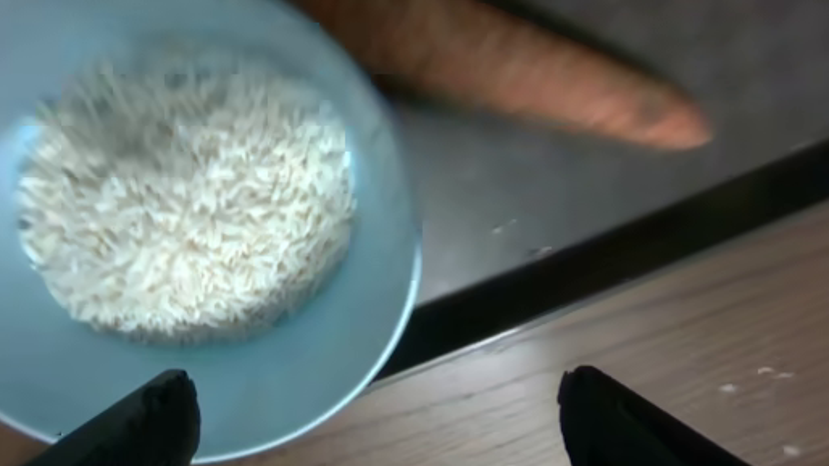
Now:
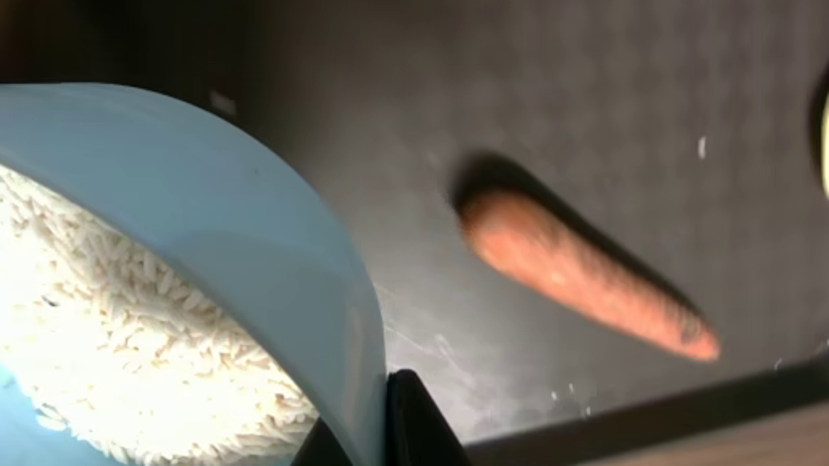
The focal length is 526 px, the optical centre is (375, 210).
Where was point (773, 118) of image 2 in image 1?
out of view
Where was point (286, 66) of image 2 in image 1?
out of view
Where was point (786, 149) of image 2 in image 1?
out of view
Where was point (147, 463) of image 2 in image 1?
out of view
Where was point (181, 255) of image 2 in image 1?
moved
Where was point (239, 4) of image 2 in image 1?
out of view
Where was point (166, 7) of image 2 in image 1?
out of view
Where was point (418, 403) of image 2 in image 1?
on the gripper
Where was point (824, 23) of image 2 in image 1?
out of view
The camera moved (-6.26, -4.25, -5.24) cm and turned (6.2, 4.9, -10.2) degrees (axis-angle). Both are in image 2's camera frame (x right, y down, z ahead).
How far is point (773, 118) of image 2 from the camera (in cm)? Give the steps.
In image 1: out of view, so can't triangulate
Depth ≈ 20.0 cm
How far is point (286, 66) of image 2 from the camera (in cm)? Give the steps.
In image 1: out of view, so can't triangulate
Depth ≈ 17.5 cm
